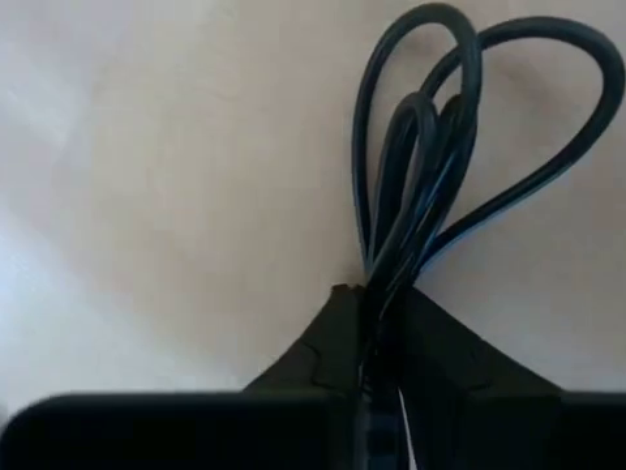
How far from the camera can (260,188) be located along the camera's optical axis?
10.6 centimetres

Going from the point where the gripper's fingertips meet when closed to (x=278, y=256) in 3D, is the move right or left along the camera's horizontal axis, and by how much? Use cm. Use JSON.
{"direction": "left", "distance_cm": 2.7}

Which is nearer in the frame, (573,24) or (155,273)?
(573,24)

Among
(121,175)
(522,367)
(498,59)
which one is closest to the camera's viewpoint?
(522,367)

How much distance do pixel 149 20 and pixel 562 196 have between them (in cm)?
10.4

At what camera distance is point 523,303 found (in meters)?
0.101

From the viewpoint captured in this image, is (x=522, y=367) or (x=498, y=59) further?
(x=498, y=59)

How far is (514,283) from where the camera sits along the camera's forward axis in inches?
3.96

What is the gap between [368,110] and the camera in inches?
3.81

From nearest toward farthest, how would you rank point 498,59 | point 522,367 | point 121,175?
point 522,367 < point 498,59 < point 121,175

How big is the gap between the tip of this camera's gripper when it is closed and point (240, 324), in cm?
3.9

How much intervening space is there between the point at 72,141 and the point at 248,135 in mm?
47

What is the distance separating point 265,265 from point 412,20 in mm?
67

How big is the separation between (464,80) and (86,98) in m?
0.090

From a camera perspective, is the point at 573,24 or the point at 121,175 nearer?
the point at 573,24

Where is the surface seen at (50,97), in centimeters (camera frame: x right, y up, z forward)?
(-6.6, 3.5, 11.0)

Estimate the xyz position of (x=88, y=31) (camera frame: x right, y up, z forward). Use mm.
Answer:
(-54, 48, 104)

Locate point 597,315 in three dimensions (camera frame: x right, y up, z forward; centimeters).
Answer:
(7.0, -2.0, 9.9)

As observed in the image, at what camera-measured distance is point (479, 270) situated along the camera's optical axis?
0.101m

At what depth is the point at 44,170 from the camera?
0.115 metres

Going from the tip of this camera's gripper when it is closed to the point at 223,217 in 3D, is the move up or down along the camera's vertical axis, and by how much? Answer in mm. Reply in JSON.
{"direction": "up", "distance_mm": 23}

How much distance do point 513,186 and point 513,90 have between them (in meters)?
0.021

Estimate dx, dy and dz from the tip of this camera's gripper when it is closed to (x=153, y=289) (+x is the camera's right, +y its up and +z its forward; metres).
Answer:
(-0.061, 0.004, 0.010)

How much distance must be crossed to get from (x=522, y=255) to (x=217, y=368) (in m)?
0.087

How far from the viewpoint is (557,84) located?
88 mm

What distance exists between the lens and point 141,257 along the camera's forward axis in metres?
0.117

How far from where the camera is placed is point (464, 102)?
0.265ft
